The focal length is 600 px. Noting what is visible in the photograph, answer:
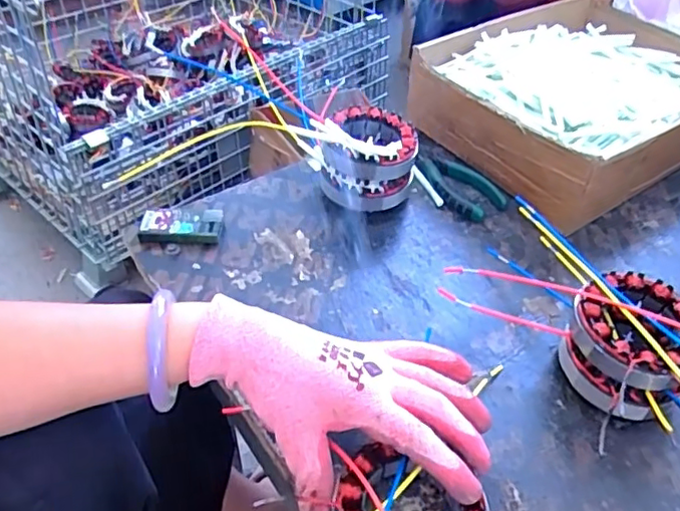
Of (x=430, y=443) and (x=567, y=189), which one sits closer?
(x=430, y=443)

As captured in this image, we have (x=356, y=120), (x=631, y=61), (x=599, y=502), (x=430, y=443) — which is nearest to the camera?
(x=430, y=443)

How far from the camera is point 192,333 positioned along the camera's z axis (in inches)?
13.40

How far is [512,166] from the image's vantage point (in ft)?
1.84

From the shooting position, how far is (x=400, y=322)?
0.47m

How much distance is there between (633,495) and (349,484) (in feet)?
0.60

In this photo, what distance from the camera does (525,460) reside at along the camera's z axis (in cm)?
39.2

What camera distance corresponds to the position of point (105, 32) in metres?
1.57

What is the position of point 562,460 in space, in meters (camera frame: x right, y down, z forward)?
(0.148, 0.135, 0.394)

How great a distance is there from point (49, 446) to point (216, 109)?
2.849ft

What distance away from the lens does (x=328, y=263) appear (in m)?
0.51

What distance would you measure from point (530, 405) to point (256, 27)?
1.33 metres

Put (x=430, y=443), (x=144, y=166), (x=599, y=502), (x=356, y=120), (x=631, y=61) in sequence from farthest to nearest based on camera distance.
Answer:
(x=144, y=166) > (x=631, y=61) > (x=356, y=120) > (x=599, y=502) > (x=430, y=443)

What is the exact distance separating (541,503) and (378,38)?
1184 millimetres

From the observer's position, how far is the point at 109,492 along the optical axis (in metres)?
0.38

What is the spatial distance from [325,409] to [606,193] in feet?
1.12

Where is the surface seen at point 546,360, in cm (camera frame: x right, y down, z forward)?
(15.8, 7.9, 44.9)

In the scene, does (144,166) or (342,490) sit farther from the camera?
(144,166)

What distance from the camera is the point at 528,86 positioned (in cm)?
56.0

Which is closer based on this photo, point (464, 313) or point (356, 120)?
point (464, 313)

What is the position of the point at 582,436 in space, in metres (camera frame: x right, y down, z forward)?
(0.167, 0.123, 0.405)

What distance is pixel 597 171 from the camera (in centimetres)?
49.1

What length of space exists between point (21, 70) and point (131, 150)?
0.23m
